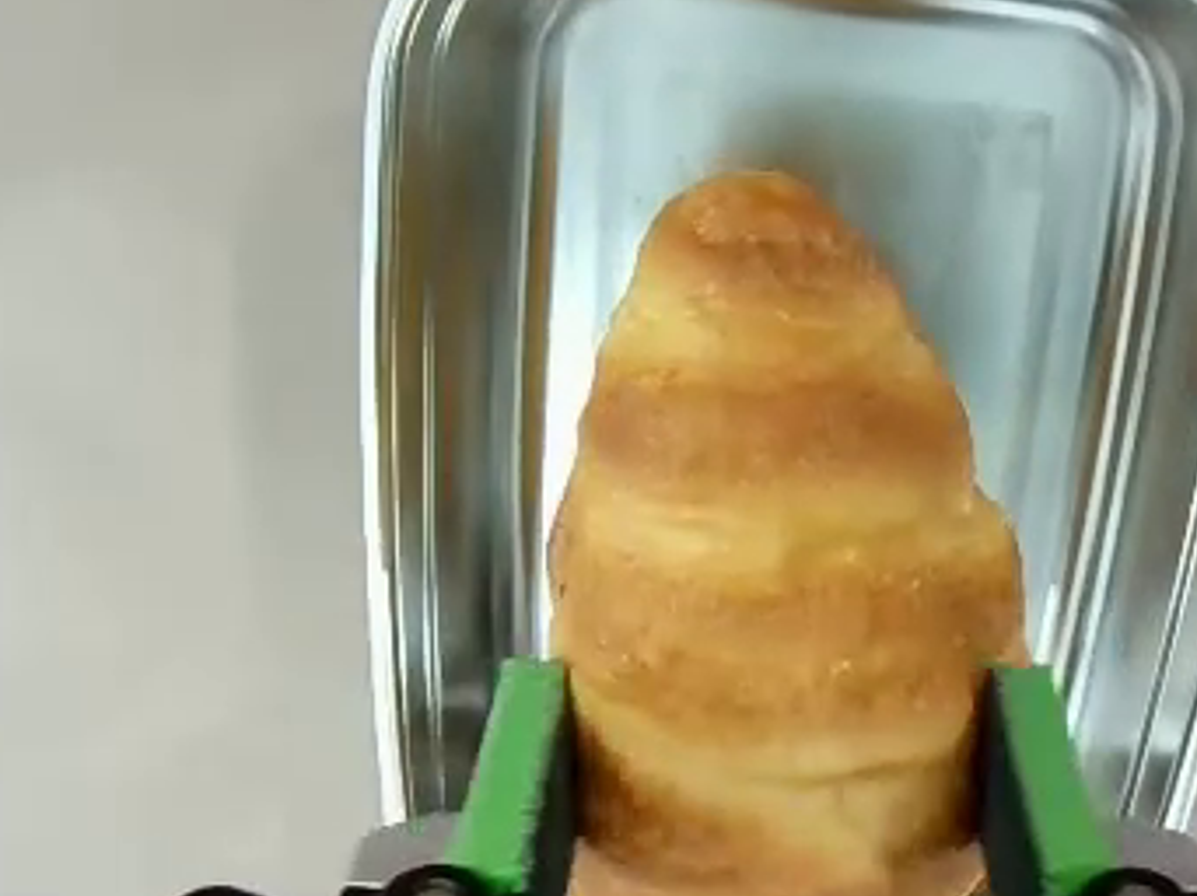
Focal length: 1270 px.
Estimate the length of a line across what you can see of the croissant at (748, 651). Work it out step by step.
True span ~ 5.2 cm
Edges: (551, 651), (1023, 651)
Apparent span = 1023 - 551 = 472 px
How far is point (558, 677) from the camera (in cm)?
13.1
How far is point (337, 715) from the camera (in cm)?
24.9
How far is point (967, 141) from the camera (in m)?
0.207
